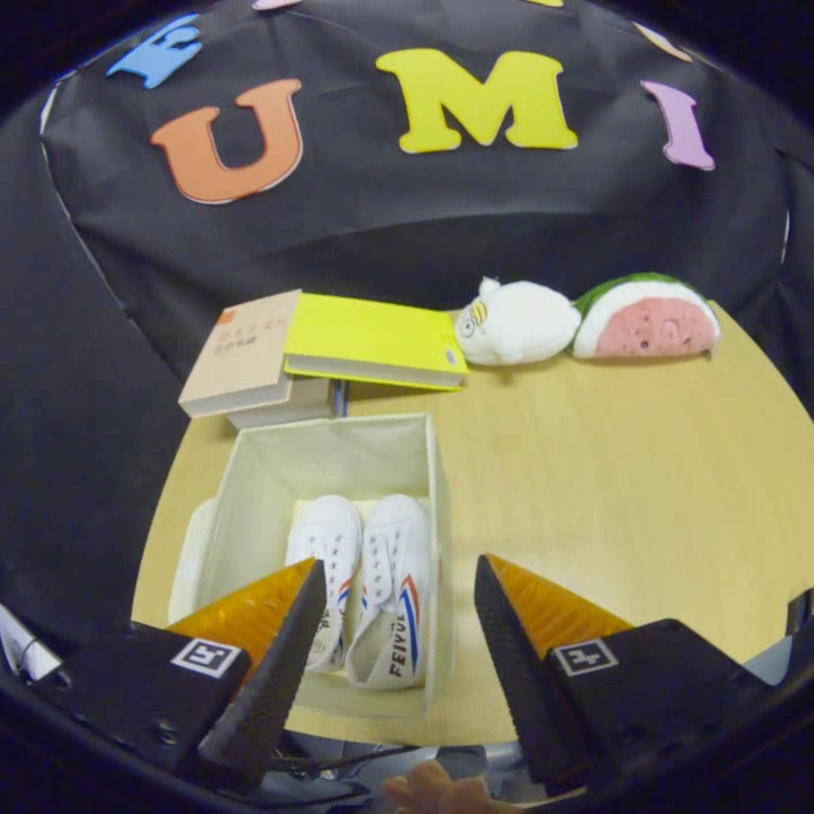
Looking at this photo, is the box at <362, 459> or the yellow book at <362, 340> farther from where the picture was taken? The yellow book.
Give an estimate of the overall length of the yellow book at <362, 340>. (in centimetres) Around 25.6 centimeters.
Which is the more faraway one, the white plush at <517, 323> or the white shoe at <327, 527>? The white plush.
Give me the range from the camera to the watermelon toy at <648, 318>. (in centimetres) Around 43.5 centimeters.
